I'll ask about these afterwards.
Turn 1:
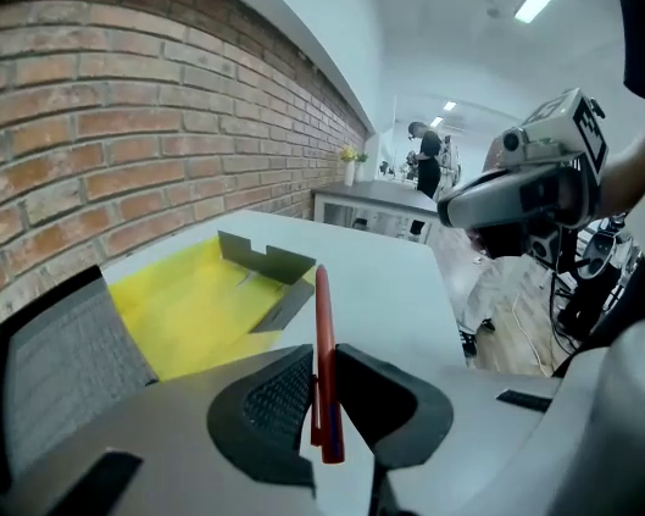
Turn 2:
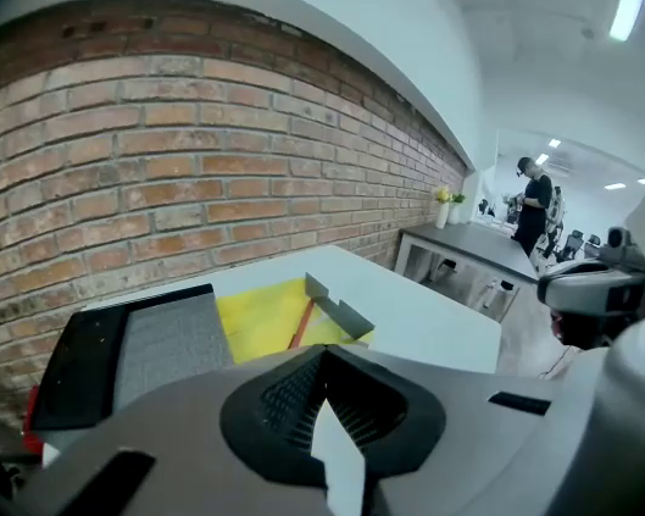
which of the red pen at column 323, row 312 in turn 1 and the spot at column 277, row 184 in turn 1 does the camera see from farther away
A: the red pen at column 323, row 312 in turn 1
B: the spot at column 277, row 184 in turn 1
B
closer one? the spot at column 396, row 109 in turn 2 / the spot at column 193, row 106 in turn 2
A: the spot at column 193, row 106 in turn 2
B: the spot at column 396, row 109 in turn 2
A
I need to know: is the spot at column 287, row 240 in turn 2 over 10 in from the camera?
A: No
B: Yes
B
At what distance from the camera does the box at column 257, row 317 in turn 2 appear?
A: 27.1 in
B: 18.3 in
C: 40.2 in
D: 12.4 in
D
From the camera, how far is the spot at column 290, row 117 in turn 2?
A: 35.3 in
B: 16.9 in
B
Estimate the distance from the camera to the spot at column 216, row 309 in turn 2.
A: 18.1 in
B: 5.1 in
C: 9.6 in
C
